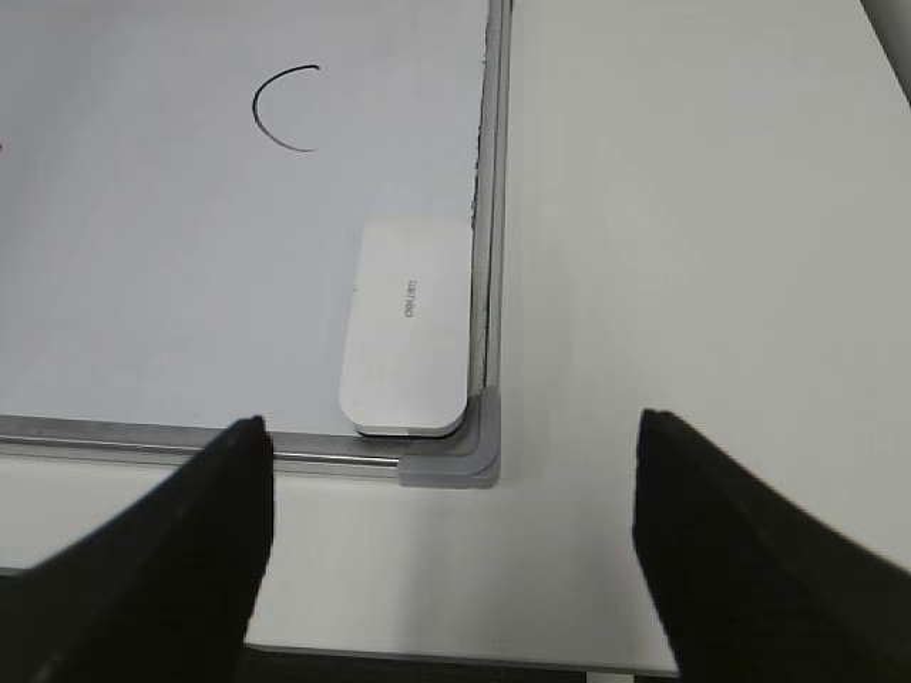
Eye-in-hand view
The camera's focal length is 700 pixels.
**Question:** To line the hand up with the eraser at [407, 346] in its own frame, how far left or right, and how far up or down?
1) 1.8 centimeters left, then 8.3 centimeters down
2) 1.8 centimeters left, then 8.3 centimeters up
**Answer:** 1

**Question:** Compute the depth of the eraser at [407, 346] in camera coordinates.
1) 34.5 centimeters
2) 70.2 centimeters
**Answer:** 1

